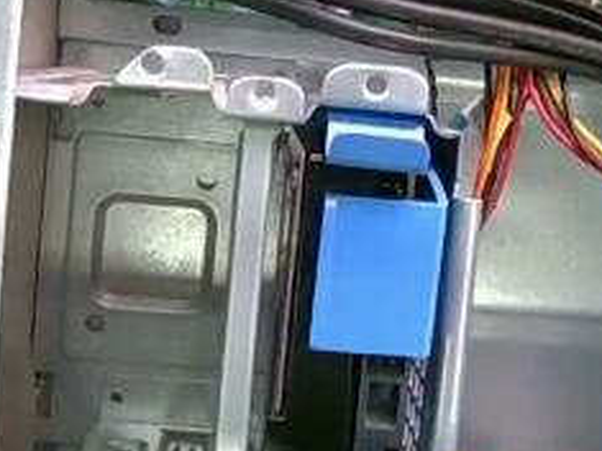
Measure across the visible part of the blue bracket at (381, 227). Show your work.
Actual size: about 4.0 cm
Edge pixels: (371, 355), (391, 115)
Size in the image = sqrt((391 - 371)^2 + (355 - 115)^2) = 241 px
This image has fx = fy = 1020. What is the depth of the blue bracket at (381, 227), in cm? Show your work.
Depth = focal length * actual size / size in the image = 1020 * 4.0 / 241 = 16.9 cm
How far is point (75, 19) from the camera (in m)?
0.300
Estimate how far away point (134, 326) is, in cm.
32.0
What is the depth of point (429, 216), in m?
0.170
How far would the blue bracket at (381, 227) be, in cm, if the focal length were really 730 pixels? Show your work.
Depth = focal length * actual size / size in the image = 730 * 4.0 / 241 = 12.1 cm
